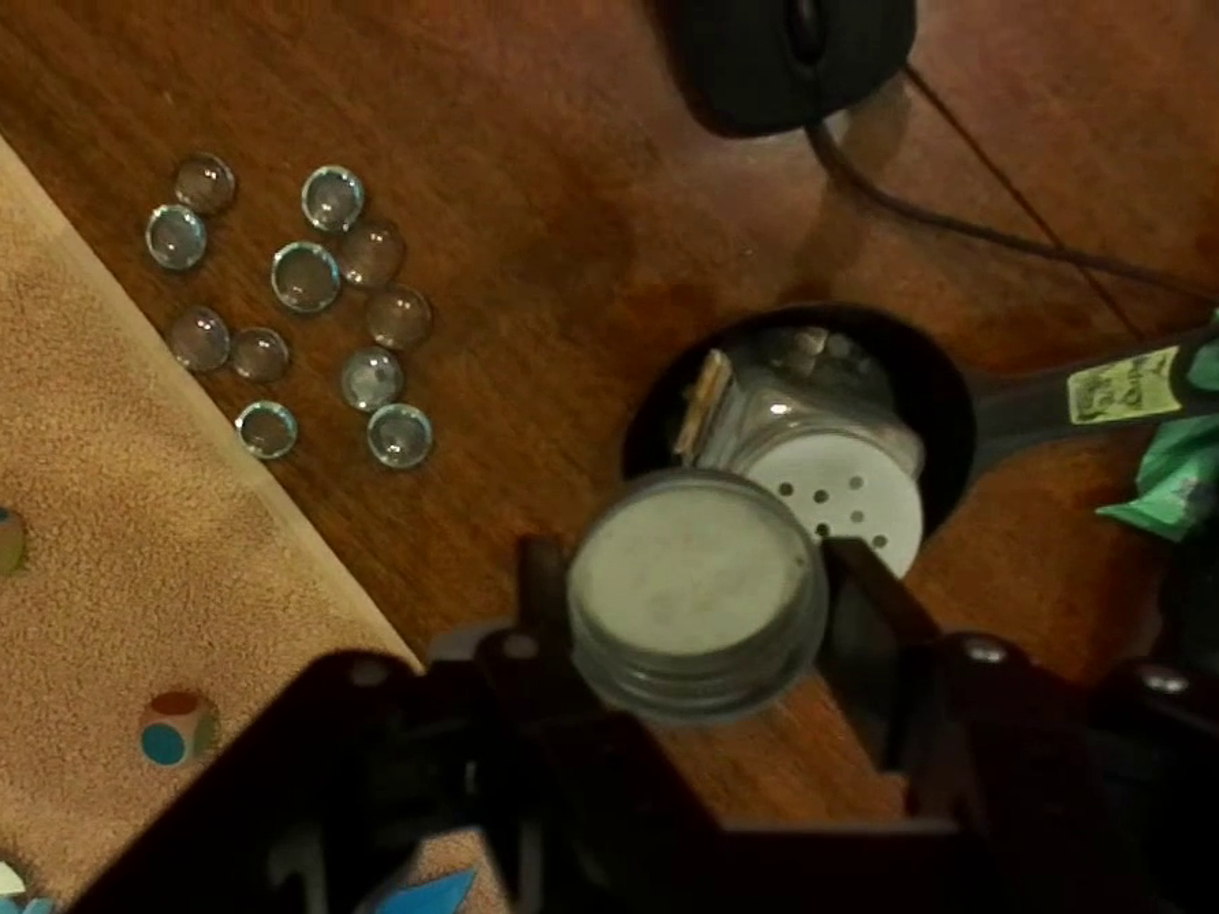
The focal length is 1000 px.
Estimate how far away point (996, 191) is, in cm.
28.2
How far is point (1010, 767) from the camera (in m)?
0.096
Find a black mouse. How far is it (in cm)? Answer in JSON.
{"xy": [797, 60], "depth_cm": 25.8}
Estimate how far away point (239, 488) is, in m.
0.331
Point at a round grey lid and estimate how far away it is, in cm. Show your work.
Location: (688, 601)
Edges: (696, 469), (696, 722)
Span in pixels = 722 - 469 = 253 px
True span ≈ 4.2 cm
Depth = focal length · true span / span in pixels = 1000 · 4.2 / 253 = 16.6 cm
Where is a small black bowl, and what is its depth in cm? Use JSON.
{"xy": [655, 441], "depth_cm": 28.5}
